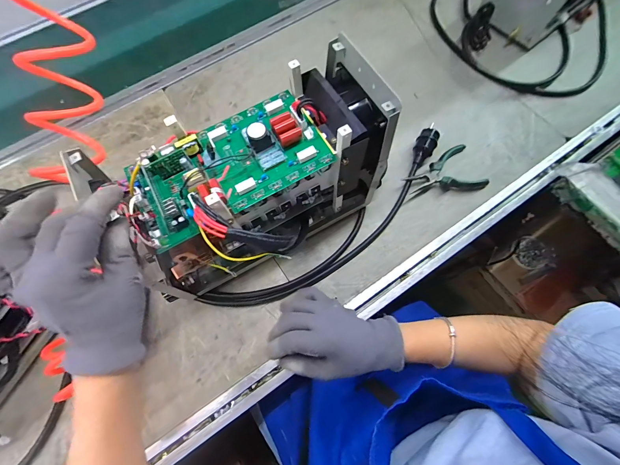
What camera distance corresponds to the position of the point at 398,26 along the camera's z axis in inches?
26.74

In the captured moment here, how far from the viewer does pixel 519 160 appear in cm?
56.2

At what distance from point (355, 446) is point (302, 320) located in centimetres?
25.0

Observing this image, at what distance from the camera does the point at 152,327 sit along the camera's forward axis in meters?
0.470

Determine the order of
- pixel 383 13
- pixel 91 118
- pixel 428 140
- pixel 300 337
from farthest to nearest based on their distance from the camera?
1. pixel 383 13
2. pixel 91 118
3. pixel 428 140
4. pixel 300 337

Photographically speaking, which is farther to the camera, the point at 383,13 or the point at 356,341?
the point at 383,13

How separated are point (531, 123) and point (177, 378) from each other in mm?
788

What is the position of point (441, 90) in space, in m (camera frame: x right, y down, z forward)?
(0.279, -0.303, 0.620)

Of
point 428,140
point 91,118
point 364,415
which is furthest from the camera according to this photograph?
point 91,118

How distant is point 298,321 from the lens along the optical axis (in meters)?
0.332

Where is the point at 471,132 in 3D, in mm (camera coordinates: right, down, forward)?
(324, -201, 584)

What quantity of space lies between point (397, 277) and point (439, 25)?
606 millimetres

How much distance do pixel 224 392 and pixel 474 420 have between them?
0.335 m

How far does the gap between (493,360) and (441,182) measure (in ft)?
0.981

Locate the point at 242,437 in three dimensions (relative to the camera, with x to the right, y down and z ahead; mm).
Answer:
(-169, 513, 730)

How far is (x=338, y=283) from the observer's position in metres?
0.490

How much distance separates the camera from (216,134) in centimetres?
35.7

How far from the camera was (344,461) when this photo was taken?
0.428 metres

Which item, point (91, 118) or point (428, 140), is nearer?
point (428, 140)

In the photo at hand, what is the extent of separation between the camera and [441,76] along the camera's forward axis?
63.3cm

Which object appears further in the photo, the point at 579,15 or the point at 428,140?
the point at 579,15

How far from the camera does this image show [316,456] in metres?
0.449

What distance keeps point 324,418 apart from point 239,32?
0.836 metres
